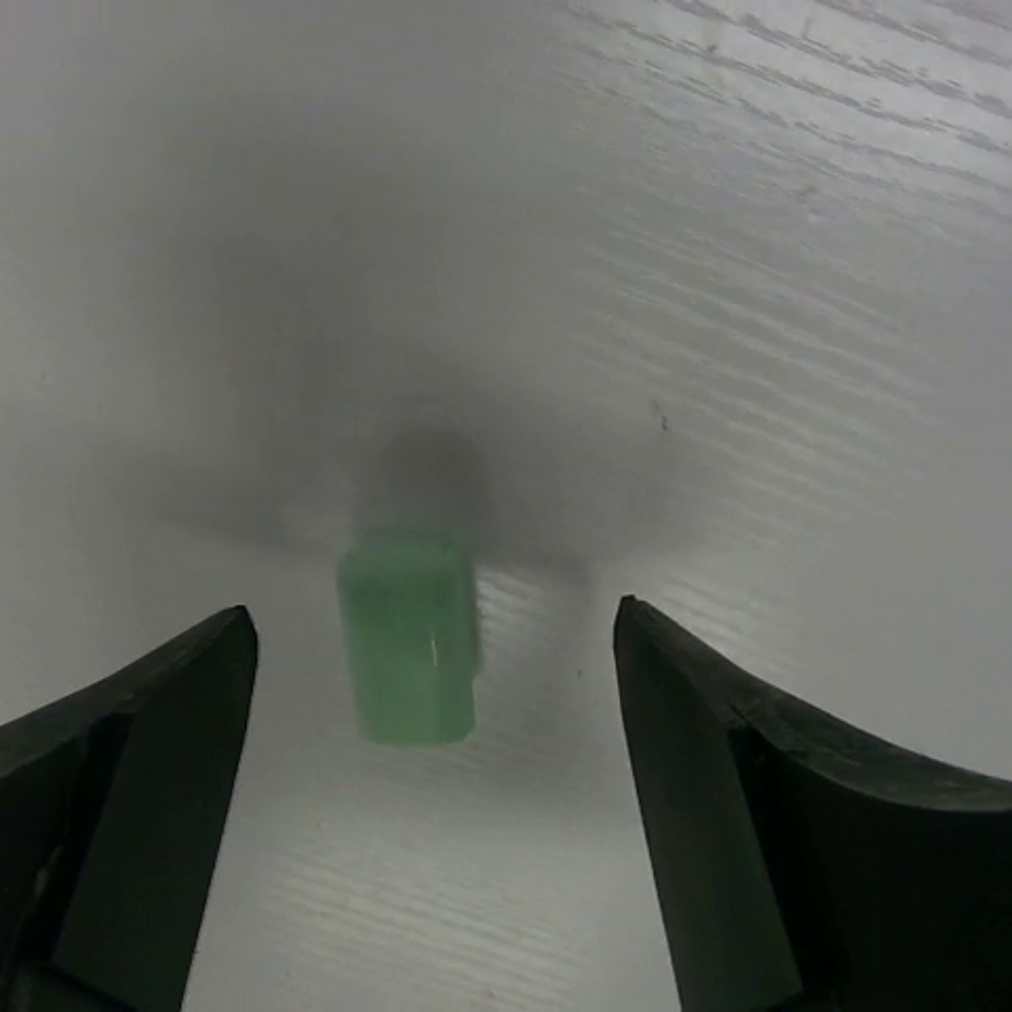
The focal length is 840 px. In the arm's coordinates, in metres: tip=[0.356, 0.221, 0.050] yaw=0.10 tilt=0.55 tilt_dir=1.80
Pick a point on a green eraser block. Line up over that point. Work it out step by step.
Green eraser block: at (405, 585)
Where the gripper would land: (441, 594)
Offset right in the image ≈ -0.006 m
Offset up in the image ≈ 0.002 m
Image right, in the arm's axes = (cos(yaw), sin(yaw)) = (cos(0.10), sin(0.10)) = (0.995, 0.100)
Image up, in the arm's axes = (-sin(yaw), cos(yaw)) = (-0.100, 0.995)
Move = offset right * image right + offset up * image up = -0.006 * (0.995, 0.100) + 0.002 * (-0.100, 0.995) = (-0.006, 0.001) m
Target = tip + move = (0.356, 0.221) + (-0.006, 0.001) = (0.350, 0.222) m
Distance to move = sqrt((-0.006)^2 + 0.001^2) = 0.006 m
Lined up already (within 0.02 m)? 0.006 < 0.02, so yes
